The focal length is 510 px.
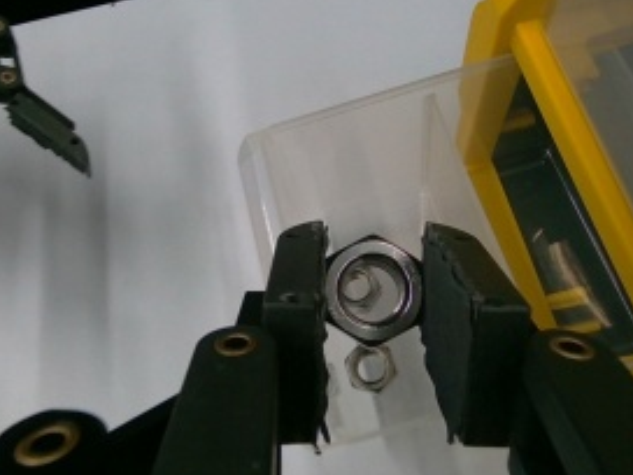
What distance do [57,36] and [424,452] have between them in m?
0.377

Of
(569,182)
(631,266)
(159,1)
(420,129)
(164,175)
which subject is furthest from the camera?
(159,1)

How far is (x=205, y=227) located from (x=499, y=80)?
18.0 cm

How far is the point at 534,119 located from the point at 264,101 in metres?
0.170

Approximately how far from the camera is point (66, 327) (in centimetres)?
28.7

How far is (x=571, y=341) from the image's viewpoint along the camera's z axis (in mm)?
70

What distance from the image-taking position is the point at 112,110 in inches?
13.52

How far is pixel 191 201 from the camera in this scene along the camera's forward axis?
309 mm

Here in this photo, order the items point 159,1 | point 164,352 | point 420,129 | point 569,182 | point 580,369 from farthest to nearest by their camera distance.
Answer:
point 159,1
point 164,352
point 569,182
point 420,129
point 580,369

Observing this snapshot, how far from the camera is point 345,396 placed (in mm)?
254

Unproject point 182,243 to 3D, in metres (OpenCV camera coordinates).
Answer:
(-0.078, 0.003, 0.298)

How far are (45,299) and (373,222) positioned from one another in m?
0.195

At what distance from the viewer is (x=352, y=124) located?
205 millimetres

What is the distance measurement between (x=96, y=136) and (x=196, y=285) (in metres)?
0.132

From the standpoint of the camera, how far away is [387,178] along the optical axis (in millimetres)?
244

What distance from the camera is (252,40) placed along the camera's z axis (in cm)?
35.3

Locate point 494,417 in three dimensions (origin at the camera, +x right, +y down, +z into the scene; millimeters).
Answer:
(27, 28, 77)

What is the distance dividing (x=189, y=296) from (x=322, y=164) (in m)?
0.116

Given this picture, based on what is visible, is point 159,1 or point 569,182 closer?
point 569,182

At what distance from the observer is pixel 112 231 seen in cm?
30.7

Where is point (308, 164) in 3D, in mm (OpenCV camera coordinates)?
(-3, -32, 221)

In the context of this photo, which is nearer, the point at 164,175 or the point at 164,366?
the point at 164,366

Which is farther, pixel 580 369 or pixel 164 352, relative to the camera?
pixel 164 352
